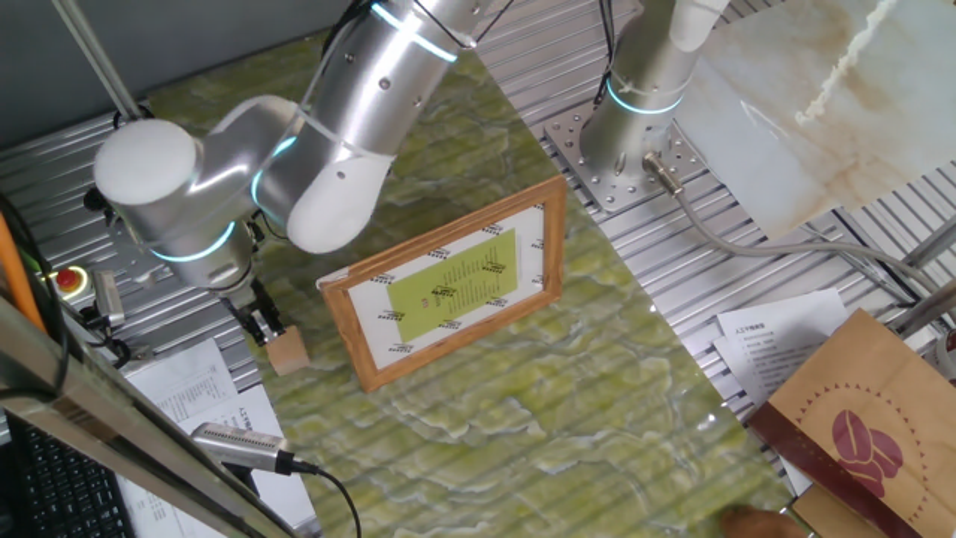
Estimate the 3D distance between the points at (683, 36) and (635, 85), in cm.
11.9
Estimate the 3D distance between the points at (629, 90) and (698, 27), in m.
0.151
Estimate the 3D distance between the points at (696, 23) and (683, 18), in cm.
2.9
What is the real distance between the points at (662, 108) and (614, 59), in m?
0.109
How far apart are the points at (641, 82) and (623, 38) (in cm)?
7.1
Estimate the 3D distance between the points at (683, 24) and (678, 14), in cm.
2.1
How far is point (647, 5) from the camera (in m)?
0.937
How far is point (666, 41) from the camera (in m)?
0.959
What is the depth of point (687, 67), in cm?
102.1
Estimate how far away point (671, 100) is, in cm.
107.5
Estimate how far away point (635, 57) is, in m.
1.010
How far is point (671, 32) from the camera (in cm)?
94.0
